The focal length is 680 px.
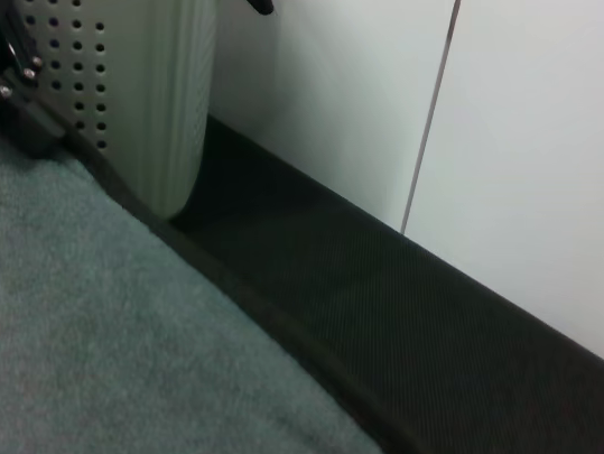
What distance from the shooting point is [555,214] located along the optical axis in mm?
434

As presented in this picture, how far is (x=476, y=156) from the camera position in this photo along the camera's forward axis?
1.534 feet

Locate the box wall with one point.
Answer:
(121,56)

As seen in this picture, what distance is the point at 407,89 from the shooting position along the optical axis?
1.629 ft

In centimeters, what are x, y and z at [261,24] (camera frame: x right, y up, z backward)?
(-3.6, 18.0, -60.2)

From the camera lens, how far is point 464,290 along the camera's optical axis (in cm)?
49.3

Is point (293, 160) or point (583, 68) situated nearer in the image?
point (583, 68)

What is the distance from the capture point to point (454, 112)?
1.543ft

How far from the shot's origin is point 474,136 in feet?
1.522

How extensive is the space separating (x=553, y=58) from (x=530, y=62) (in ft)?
0.049

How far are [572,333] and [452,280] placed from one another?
0.294 feet

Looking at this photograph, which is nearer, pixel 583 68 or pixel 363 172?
pixel 583 68

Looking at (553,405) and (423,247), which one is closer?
(553,405)

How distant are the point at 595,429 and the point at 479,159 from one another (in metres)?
0.185

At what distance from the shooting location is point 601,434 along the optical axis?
0.388 metres

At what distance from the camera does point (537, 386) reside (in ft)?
1.366

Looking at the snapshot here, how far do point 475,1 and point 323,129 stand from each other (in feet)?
0.616

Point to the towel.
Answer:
[87, 326]

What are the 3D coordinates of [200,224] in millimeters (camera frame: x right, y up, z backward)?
(-79, 2, -528)
